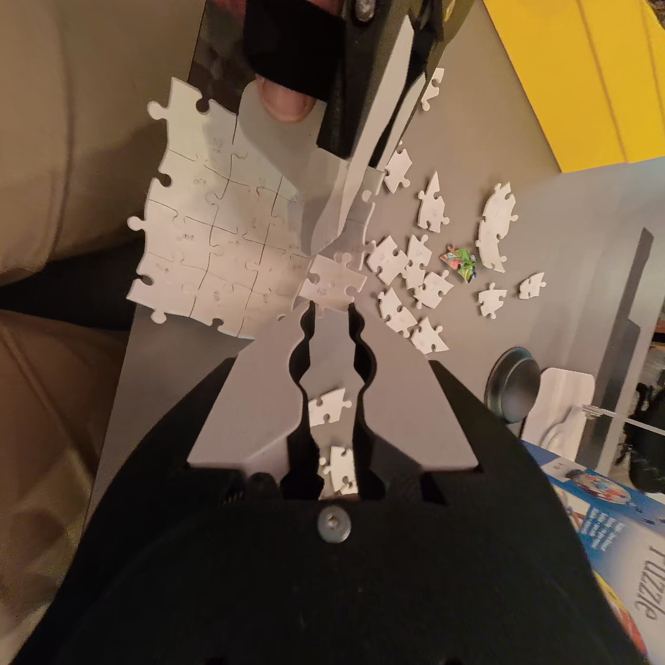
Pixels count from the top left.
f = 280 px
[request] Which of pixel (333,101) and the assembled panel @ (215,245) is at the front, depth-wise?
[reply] pixel (333,101)
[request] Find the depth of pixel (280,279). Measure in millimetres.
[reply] 155 millimetres
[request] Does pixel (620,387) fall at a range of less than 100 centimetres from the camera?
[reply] yes
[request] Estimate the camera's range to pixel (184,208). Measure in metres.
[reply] 0.133 metres
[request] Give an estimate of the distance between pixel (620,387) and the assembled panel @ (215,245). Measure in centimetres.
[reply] 65.5 centimetres
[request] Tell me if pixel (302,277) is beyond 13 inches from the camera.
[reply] no
